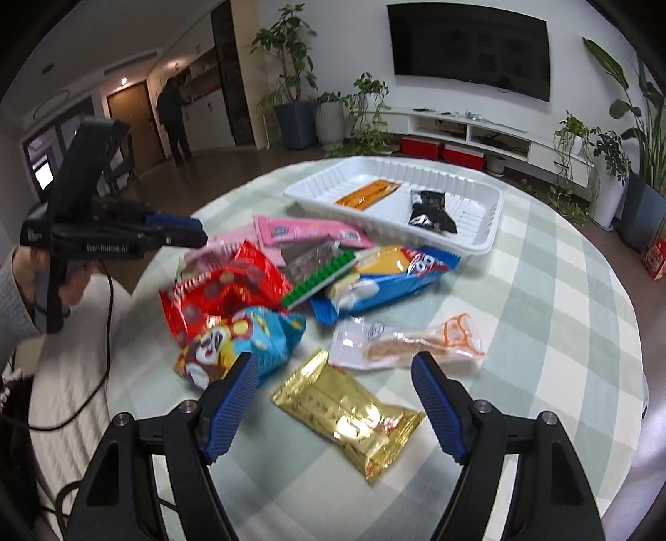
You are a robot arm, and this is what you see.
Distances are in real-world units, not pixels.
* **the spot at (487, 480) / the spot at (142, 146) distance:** 18 feet
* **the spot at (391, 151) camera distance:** 6 feet
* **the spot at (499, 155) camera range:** 5 feet
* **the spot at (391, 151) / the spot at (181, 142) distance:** 11 feet
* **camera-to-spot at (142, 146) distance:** 10 feet
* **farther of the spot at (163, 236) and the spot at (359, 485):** The spot at (163, 236)
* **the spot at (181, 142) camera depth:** 10 feet
